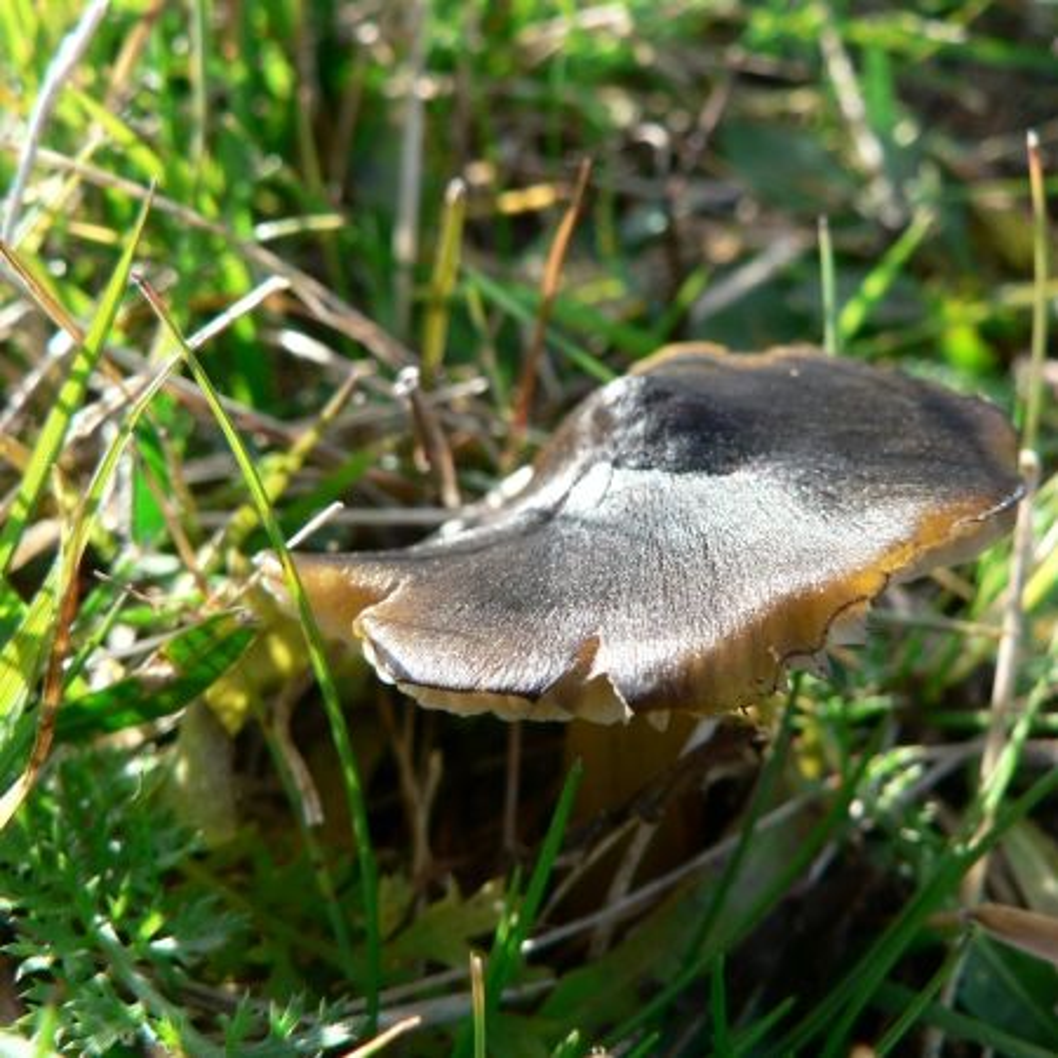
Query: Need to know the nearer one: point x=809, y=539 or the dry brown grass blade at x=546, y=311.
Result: point x=809, y=539
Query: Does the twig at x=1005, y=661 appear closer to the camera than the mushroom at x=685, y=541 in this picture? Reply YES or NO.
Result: NO
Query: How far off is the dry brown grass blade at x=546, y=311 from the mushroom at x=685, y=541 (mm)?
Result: ~47 millimeters
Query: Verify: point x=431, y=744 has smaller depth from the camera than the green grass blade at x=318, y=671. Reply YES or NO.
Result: NO
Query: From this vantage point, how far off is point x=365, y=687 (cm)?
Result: ~17.2 centimeters
